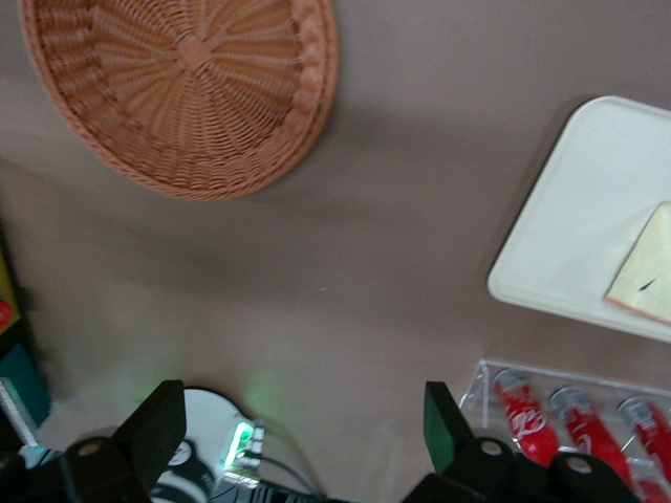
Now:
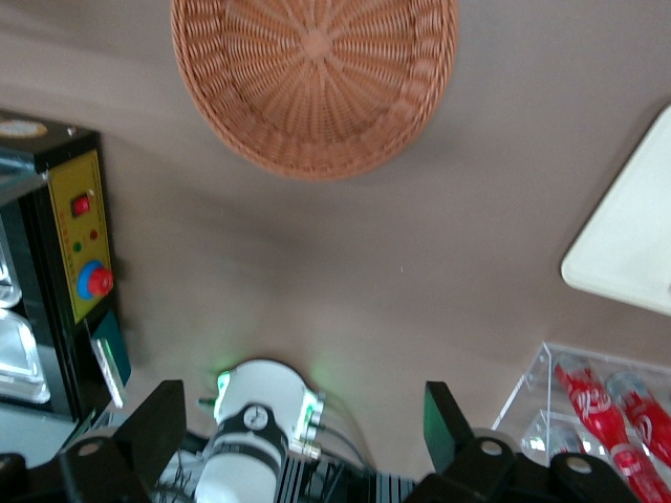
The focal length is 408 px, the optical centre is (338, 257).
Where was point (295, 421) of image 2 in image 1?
[223, 453]
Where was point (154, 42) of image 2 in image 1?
[22, 55]
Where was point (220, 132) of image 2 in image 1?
[99, 152]
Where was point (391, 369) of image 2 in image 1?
[327, 392]
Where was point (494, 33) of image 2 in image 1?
[385, 35]
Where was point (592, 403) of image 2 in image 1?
[527, 424]
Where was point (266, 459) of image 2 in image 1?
[183, 499]
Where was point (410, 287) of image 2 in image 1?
[334, 307]
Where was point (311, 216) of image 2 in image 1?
[220, 236]
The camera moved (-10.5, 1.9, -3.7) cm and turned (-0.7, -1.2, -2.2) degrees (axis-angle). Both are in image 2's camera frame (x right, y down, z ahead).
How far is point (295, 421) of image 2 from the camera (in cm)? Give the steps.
In image 1: (223, 453)
Lens distortion: small
Corrected for the turn = (223, 453) rotated by (0.7, 1.2, 2.2) degrees = (226, 441)
Shift in x = 226 - 295 = -69 px
Pixels from centre = 226 - 338 = -112 px
Depth = (focal length * move right - pixels from centre * move ahead) / shift = (408 * (-10.5) - (-112) * (-3.7)) / (-69) = (-4284 - 414.4) / (-69) = -4698.4 / (-69) = 68.1 cm
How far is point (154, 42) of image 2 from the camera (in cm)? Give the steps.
In image 1: (22, 55)
Lens distortion: small
Corrected for the turn = (22, 55) rotated by (0.7, 1.2, 2.2) degrees = (41, 40)
Shift in x = 41 - 154 = -113 px
Pixels from centre = 41 - 338 = -297 px
Depth = (focal length * move right - pixels from centre * move ahead) / shift = (408 * (-10.5) - (-297) * (-3.7)) / (-113) = (-4284 - 1098.9) / (-113) = -5382.9 / (-113) = 47.6 cm
